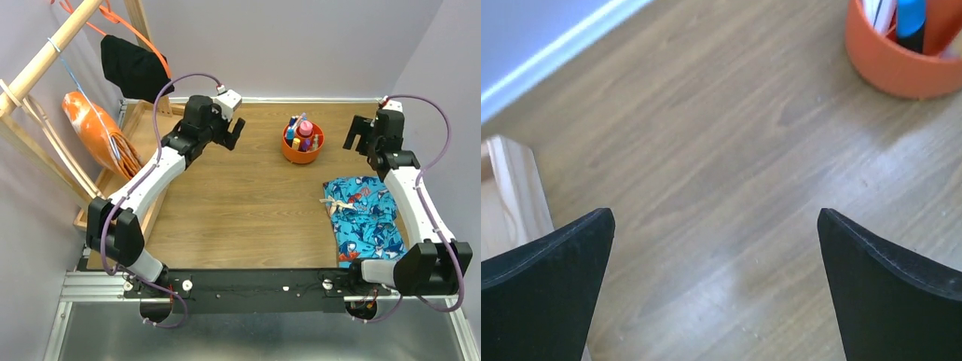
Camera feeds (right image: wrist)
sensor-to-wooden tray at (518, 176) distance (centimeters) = 39.2
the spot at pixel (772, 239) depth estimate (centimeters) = 37.1
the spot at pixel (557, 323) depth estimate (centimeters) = 10.6
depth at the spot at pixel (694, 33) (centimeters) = 44.0
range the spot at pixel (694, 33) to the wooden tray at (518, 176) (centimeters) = 25.8
